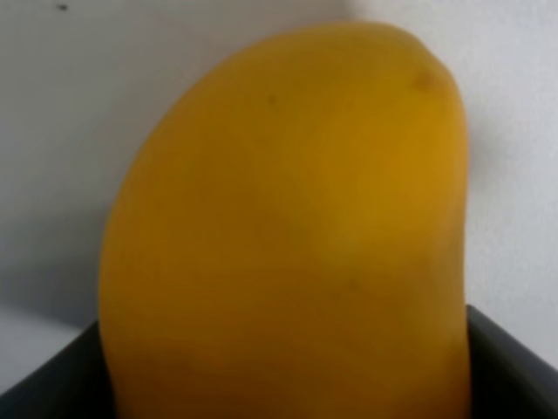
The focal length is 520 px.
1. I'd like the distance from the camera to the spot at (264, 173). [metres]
0.078 m.
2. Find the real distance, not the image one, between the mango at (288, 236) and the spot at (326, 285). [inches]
0.4 in.
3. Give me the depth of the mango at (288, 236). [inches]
3.0 in.
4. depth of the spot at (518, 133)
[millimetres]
115 mm.
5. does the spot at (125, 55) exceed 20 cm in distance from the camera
Nope.
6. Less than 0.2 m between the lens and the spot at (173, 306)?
Yep.
